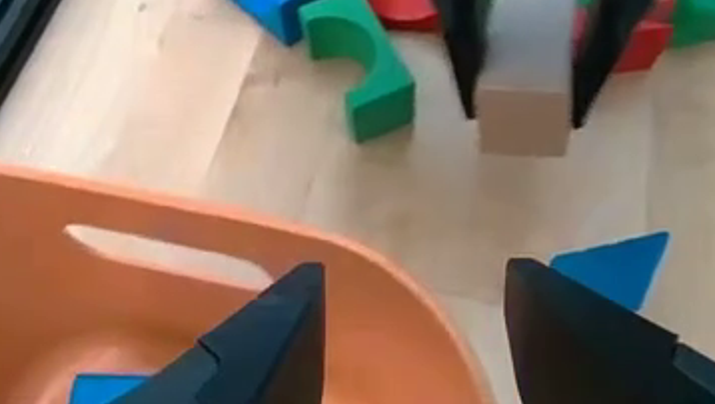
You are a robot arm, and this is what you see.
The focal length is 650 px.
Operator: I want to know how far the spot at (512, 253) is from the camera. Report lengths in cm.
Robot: roughly 26.6 centimetres
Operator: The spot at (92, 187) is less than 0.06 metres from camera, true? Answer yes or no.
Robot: no
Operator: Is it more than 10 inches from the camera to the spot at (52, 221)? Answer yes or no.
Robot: no
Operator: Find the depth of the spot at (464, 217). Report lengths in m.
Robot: roughly 0.274 metres
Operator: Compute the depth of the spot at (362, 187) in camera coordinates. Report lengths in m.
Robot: roughly 0.283 metres
